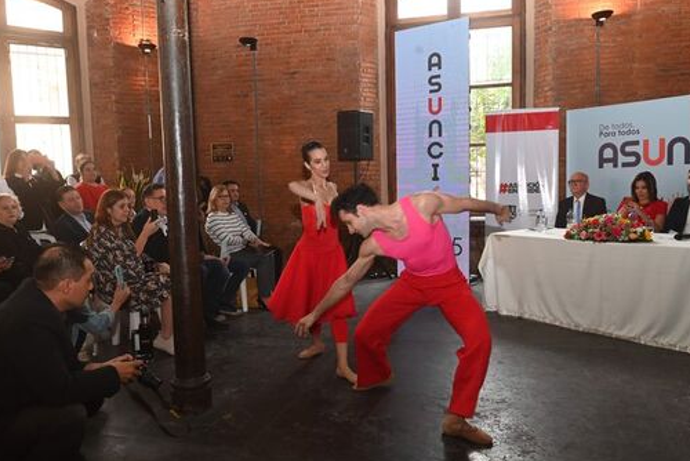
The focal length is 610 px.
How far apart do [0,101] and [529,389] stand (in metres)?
7.73

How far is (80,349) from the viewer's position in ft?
14.2

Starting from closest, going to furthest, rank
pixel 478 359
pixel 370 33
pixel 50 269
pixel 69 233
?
1. pixel 50 269
2. pixel 478 359
3. pixel 69 233
4. pixel 370 33

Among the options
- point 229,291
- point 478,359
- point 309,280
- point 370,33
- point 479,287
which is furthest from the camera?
point 370,33

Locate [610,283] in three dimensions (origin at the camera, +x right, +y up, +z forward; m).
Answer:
(2.01, -0.40, 4.57)

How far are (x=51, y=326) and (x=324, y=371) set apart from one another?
80.3 inches

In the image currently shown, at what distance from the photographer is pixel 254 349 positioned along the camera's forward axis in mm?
4640

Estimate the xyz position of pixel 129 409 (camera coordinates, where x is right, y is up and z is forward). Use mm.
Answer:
(-1241, -1028, 3557)

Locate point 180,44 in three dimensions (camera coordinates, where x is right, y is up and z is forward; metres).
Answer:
(-0.87, 0.98, 3.29)

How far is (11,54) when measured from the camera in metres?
8.25

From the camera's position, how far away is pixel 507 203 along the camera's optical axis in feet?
22.8

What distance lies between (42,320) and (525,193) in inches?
220

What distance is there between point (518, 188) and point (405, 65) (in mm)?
1881

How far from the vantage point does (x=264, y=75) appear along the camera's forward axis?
8.31m

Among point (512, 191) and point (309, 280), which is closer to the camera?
point (309, 280)

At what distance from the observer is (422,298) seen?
3071 mm

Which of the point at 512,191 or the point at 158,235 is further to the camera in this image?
the point at 512,191

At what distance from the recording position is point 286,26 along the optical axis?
8134 mm

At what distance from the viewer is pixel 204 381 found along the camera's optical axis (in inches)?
136

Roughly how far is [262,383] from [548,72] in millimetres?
5411

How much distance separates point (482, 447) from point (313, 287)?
5.08 ft

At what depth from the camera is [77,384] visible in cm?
245

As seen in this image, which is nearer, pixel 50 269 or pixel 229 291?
pixel 50 269
